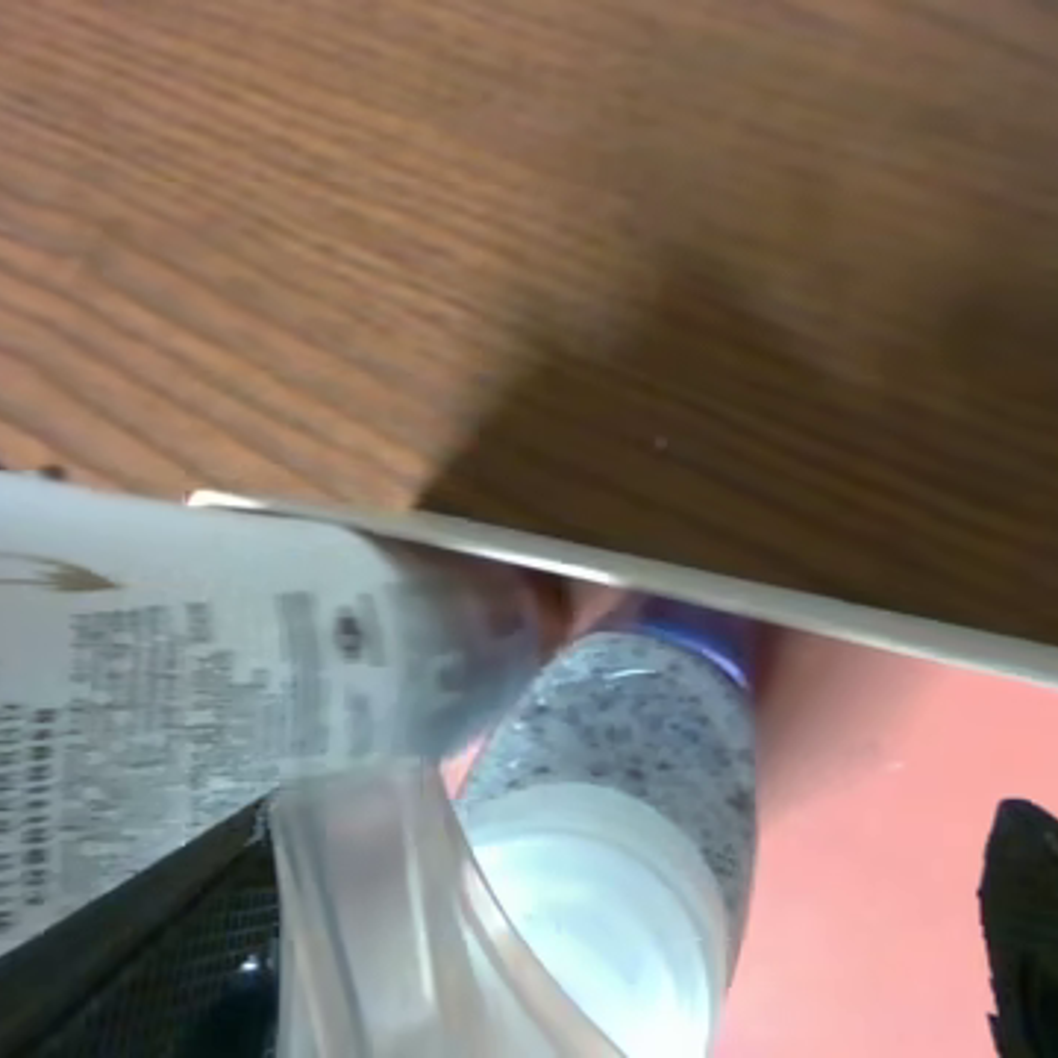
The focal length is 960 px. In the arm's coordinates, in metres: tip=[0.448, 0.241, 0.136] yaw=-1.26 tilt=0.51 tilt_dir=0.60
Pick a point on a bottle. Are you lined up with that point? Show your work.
Bottle: at (618, 747)
Where the gripper would land: (692, 785)
Error right in the image ≈ -0.012 m
Error up in the image ≈ 0.004 m
Image right, in the arm's axes = (cos(yaw), sin(yaw)) = (cos(-1.26), sin(-1.26)) = (0.306, -0.952)
Image up, in the arm's axes = (-sin(yaw), cos(yaw)) = (0.952, 0.306)
Move = error right × image right + error up × image up = -0.012 × (0.306, -0.952) + 0.004 × (0.952, 0.306) = (0.000, 0.013) m
Goal = tip + move = (0.448, 0.241) + (0.000, 0.013) = (0.448, 0.254) m
Length of the move = √(0.000² + 0.013²) = 0.013 m
Lined up (within 0.02 m)? 0.013 < 0.02, so yes
